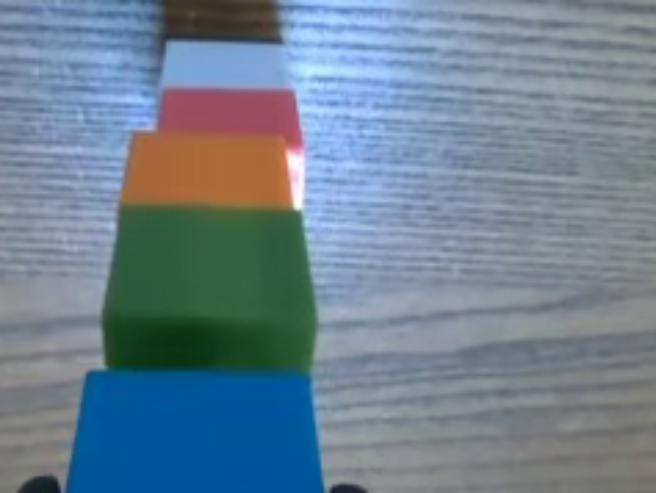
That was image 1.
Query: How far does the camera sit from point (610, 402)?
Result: That's 258 mm.
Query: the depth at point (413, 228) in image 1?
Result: Around 223 mm.
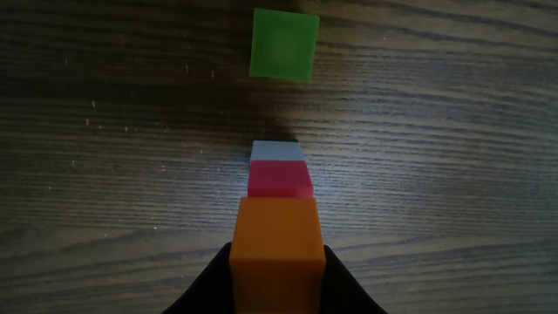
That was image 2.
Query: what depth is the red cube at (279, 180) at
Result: Roughly 113 mm from the viewpoint.
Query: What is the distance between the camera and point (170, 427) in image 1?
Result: About 85 mm.
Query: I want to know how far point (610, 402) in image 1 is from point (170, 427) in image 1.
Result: About 198 mm apart.
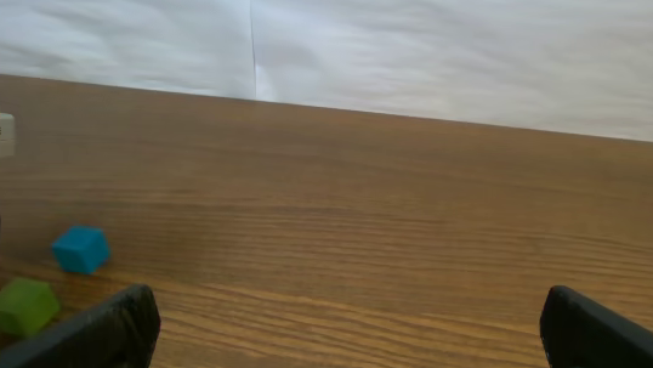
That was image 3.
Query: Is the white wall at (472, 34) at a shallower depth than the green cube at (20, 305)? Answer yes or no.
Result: no
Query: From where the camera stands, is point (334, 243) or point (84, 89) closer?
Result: Point (334, 243) is in front.
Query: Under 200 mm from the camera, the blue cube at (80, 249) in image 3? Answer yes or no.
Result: no
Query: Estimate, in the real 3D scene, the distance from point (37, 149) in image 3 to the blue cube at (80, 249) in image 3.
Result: I get 257 mm.
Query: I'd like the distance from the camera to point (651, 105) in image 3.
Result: About 540 mm.
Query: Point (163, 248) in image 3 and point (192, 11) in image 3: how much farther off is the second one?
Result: My estimate is 240 mm.
